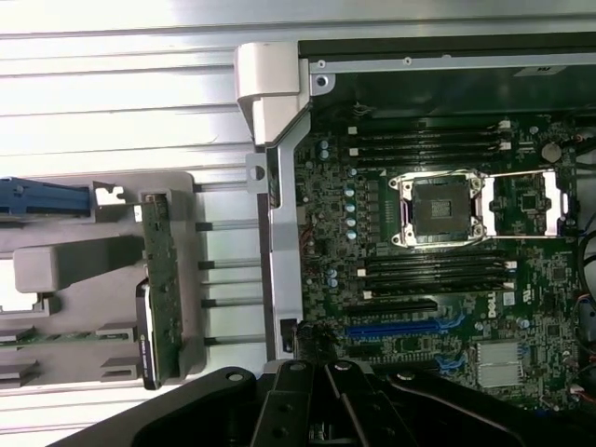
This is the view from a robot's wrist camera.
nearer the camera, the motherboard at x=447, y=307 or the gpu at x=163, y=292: the gpu
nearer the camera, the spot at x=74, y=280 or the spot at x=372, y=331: the spot at x=74, y=280
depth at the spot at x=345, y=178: 358mm
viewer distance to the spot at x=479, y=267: 363mm
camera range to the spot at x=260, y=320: 380mm
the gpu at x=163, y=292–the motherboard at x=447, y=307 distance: 272mm
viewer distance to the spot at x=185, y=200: 368mm
